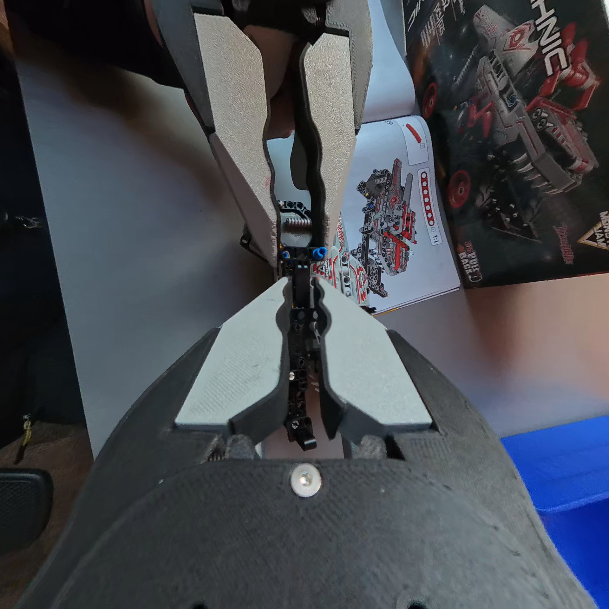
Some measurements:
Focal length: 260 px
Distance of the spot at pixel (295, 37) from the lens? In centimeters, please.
12.4
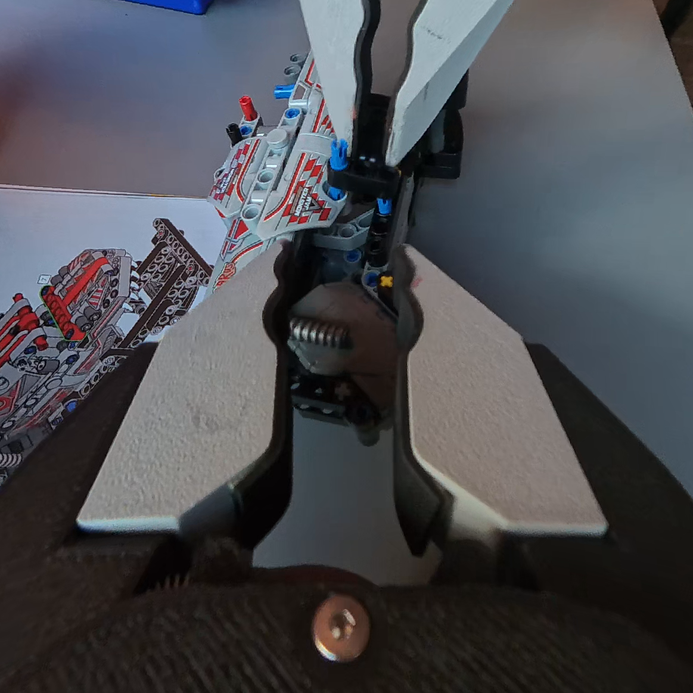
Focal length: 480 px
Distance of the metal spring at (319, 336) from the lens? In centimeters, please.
14.6
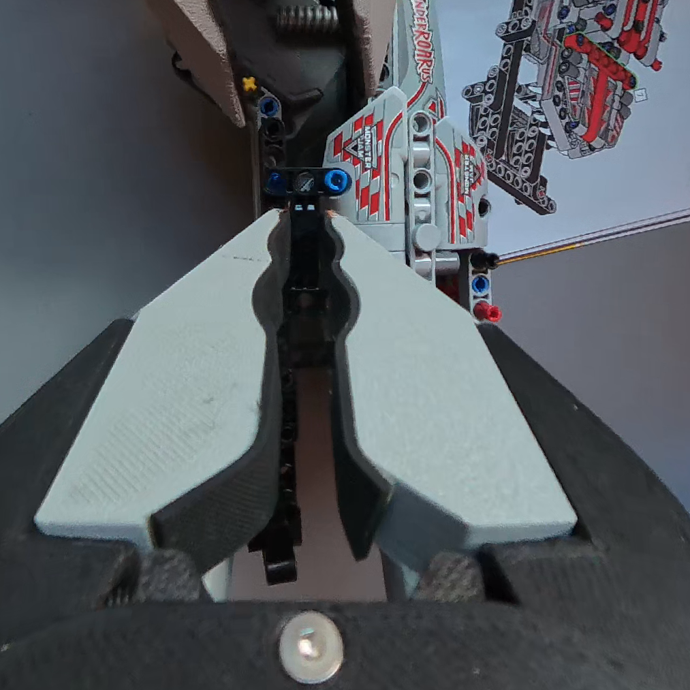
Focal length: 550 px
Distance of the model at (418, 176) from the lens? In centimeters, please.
15.2
